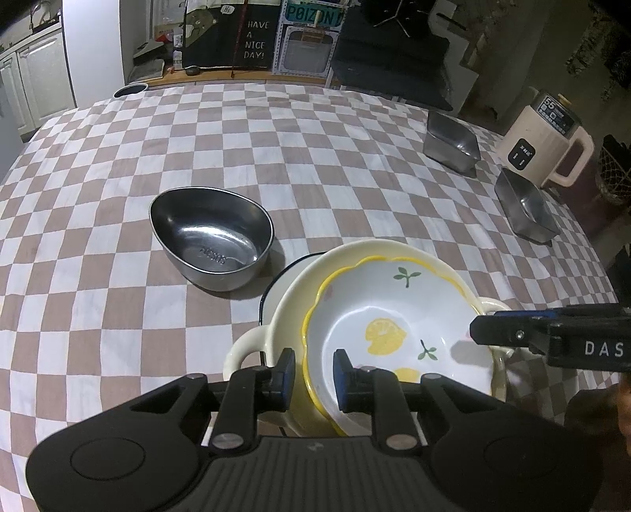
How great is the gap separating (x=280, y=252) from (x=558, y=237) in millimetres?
544

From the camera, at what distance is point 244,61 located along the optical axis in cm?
148.9

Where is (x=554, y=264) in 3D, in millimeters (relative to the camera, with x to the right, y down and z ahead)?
(410, -40, 377)

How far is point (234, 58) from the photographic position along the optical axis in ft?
4.785

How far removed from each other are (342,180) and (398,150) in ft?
0.478

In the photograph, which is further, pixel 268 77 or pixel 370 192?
pixel 268 77

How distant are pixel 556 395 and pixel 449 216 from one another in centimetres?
28.2

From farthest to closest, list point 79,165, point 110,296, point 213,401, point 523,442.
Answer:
1. point 79,165
2. point 110,296
3. point 213,401
4. point 523,442

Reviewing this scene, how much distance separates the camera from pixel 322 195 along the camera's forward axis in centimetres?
32.7

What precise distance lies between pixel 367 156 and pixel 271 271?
24.3 cm

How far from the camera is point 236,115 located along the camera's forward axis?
38.6 centimetres

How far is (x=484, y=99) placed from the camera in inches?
85.24

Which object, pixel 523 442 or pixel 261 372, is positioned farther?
pixel 261 372

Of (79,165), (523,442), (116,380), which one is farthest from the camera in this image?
(79,165)

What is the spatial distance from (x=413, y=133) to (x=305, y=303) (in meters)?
0.442

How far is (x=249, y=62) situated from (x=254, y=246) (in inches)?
77.11

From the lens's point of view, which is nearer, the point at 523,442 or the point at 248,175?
the point at 523,442

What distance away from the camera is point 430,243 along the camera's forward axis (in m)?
0.324

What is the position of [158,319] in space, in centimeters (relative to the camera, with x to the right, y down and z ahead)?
(-12.8, 2.6, 21.8)

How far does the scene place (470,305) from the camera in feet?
0.686

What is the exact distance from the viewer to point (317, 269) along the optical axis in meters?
0.193

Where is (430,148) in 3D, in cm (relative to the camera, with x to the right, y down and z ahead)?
(18.8, -22.5, 41.2)

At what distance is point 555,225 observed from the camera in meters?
0.367
